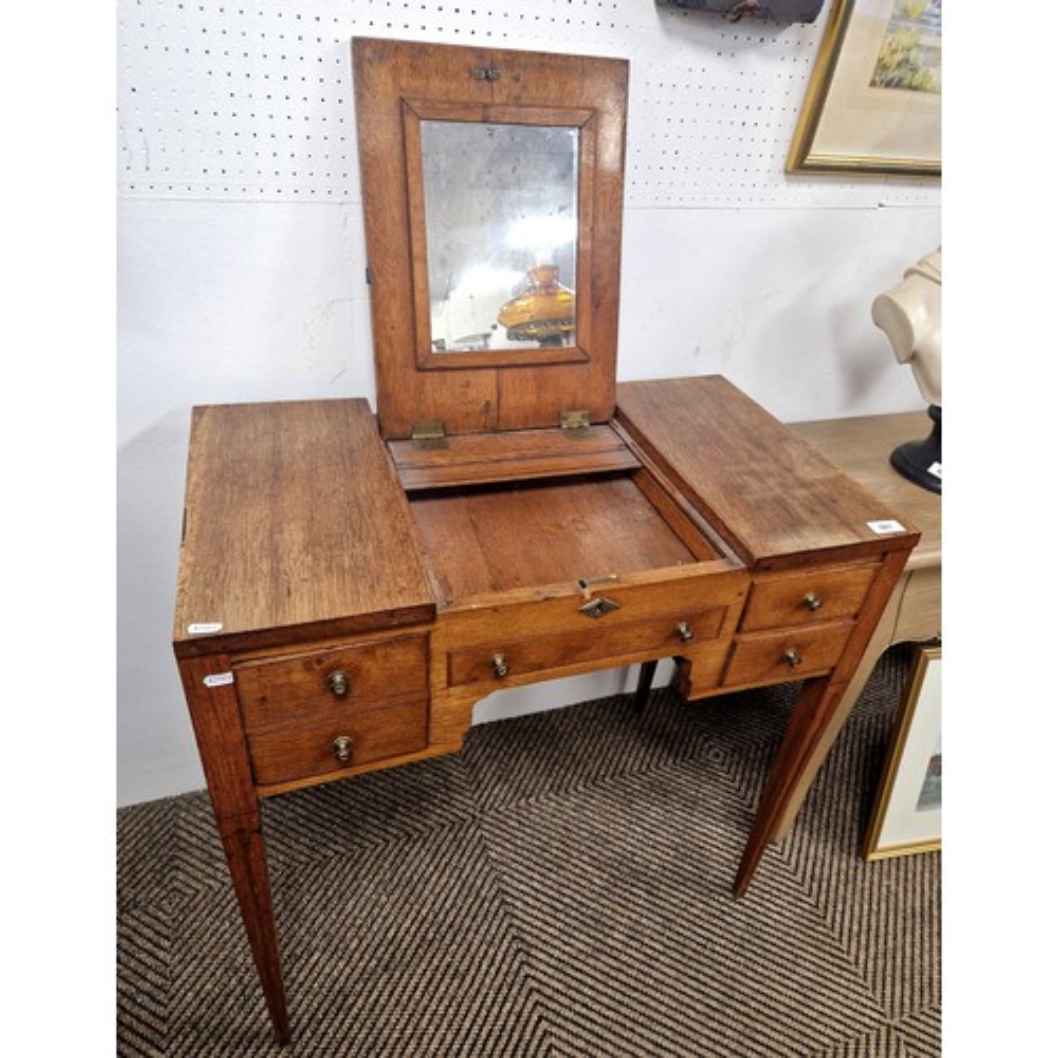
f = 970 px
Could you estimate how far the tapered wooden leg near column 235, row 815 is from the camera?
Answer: 5.1 feet
